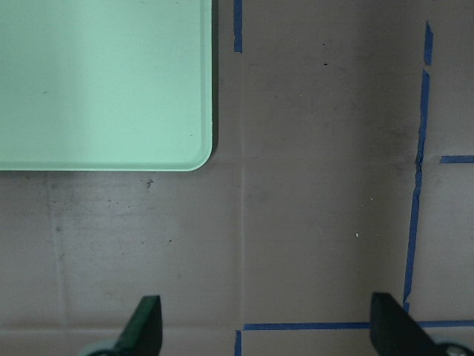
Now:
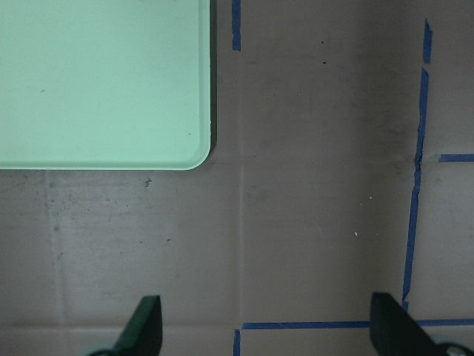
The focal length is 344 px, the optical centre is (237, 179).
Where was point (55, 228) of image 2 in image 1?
[57, 229]
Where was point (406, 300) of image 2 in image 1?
[407, 300]
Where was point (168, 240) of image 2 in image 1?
[169, 241]
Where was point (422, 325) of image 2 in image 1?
[423, 326]
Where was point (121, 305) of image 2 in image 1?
[123, 305]
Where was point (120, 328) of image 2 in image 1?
[121, 328]
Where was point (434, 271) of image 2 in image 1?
[435, 272]
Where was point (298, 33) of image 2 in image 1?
[300, 34]
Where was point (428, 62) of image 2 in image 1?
[429, 64]
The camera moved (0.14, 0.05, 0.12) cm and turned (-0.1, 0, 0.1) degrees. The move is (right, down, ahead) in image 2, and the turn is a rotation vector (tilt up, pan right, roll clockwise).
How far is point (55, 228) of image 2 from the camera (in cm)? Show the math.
Same point in image 1: (57, 229)
Lens distortion: small
Corrected for the turn = (57, 229) rotated by (0.1, 0, -0.1) degrees = (57, 229)
Parallax in x = 57 - 55 = 2 px, too small to triangulate
Depth by eye ≈ 45.7 cm
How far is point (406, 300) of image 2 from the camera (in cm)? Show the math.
Same point in image 1: (407, 300)
Lens distortion: small
Corrected for the turn = (407, 300) rotated by (0.1, 0, -0.1) degrees = (407, 299)
Parallax in x = 407 - 406 = 1 px, too small to triangulate
Depth by eye ≈ 48.9 cm
